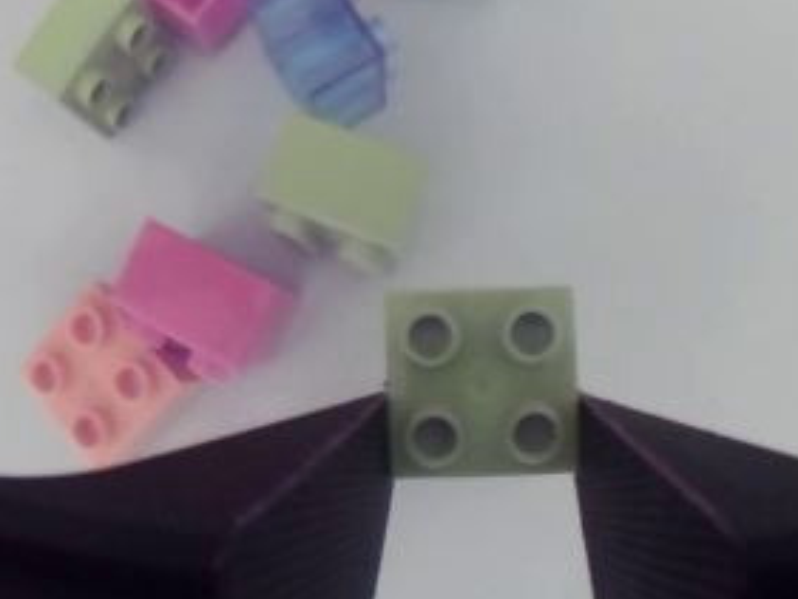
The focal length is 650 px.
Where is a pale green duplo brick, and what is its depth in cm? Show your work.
Pixel: (487, 384)
Edge pixels: (479, 287), (485, 475)
Size in the image = √((485 - 479)² + (475 - 287)²) = 188 px
Physical size ≈ 3.0 cm
Distance from the camera = focal length · physical size / size in the image = 650 · 3.0 / 188 = 10.4 cm
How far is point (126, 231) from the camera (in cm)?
14.5
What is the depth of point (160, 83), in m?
0.15
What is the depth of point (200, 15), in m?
0.13
